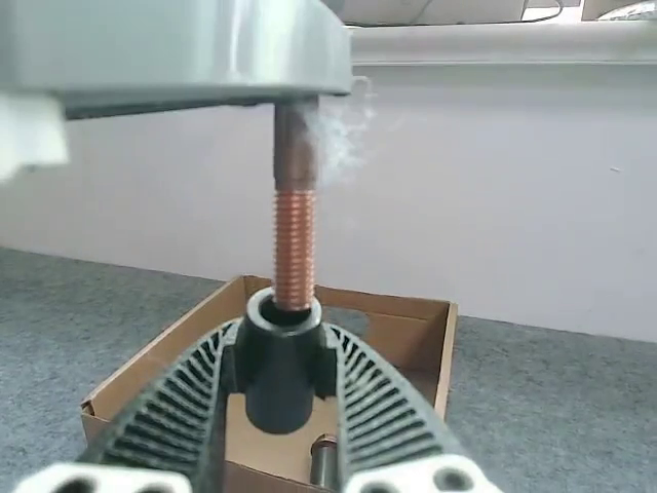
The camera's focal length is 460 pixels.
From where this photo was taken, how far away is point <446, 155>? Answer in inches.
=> 21.3
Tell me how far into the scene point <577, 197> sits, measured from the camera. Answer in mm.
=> 511
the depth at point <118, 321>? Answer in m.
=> 0.552
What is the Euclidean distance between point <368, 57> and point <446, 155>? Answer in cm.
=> 14.4
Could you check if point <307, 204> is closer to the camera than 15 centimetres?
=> yes
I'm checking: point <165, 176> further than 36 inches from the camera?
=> no
